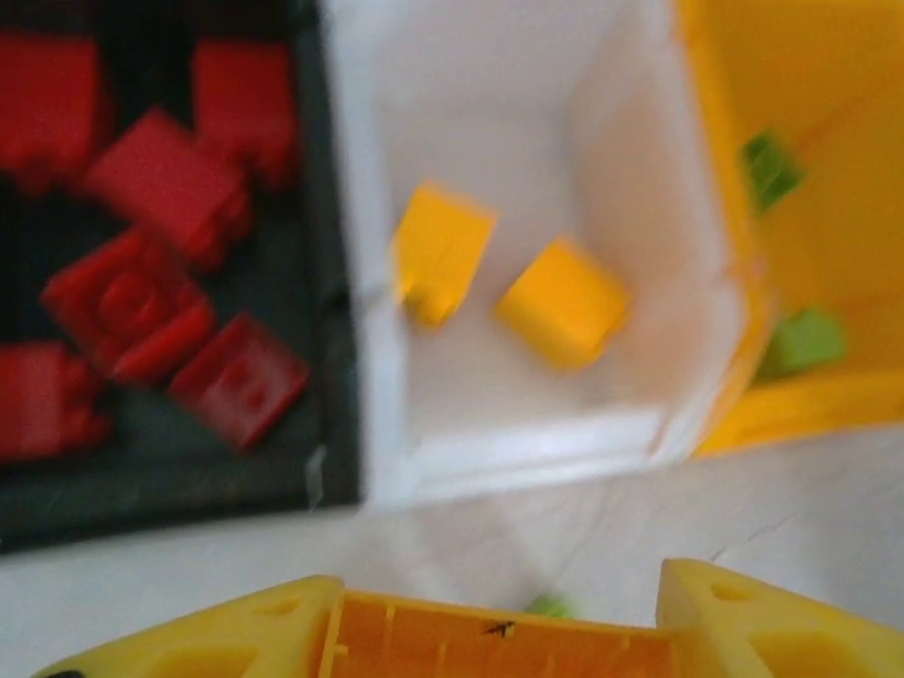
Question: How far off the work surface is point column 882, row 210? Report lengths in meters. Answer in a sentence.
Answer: Point column 882, row 210 is 0.046 metres above the work surface.

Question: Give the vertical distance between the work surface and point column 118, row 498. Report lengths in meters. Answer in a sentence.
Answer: Point column 118, row 498 is 0.040 metres above the work surface.

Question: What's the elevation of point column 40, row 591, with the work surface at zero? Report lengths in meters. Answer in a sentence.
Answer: Point column 40, row 591 is 0.000 metres above the work surface.

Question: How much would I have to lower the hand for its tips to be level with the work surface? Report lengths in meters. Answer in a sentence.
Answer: The tool tip's height over the work surface is 0.146 metres.

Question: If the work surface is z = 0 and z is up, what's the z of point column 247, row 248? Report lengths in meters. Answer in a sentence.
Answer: Relative to the work surface, the height of point column 247, row 248 is 0.000 metres.

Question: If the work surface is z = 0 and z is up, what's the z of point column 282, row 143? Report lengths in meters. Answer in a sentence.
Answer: Relative to the work surface, the height of point column 282, row 143 is 0.035 metres.

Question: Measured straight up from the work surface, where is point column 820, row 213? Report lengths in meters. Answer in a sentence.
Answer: Point column 820, row 213 is 0.016 metres above the work surface.

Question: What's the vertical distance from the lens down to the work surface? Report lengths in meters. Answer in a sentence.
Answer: The camera is 0.240 metres above the work surface.

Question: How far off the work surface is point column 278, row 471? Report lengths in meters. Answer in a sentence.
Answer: Relative to the work surface, the height of point column 278, row 471 is 0.043 metres.

